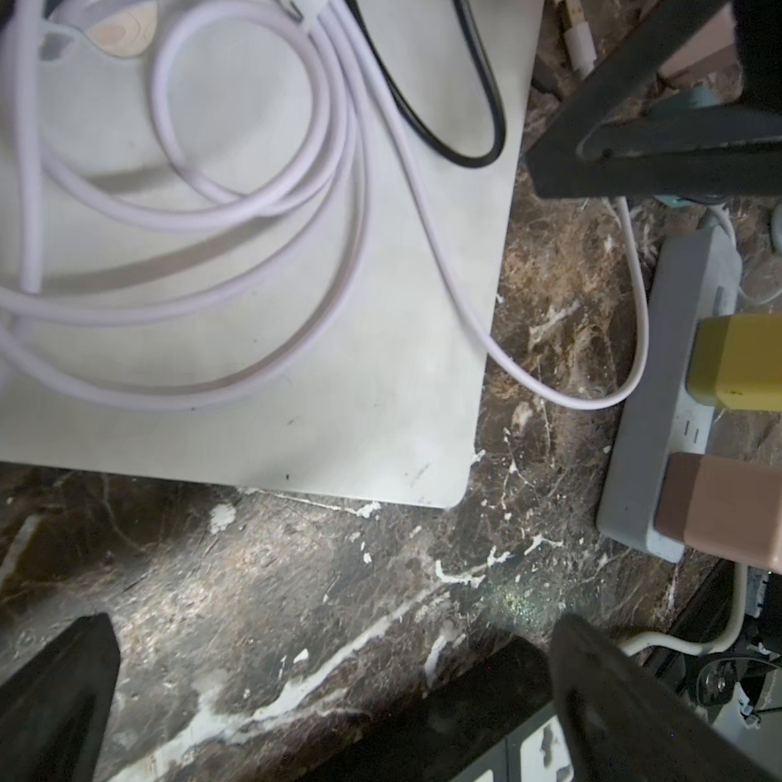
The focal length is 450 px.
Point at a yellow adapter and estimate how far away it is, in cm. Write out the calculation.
Position in the image: (759, 359)
Edge pixels: (758, 314), (758, 410)
Span in the image = 410 − 314 = 96 px
Actual span ≈ 4.3 cm
Distance = focal length × actual span / span in the image = 450 × 4.3 / 96 = 20.2 cm
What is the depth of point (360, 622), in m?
0.168
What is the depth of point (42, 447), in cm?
10.3
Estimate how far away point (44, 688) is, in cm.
7.4
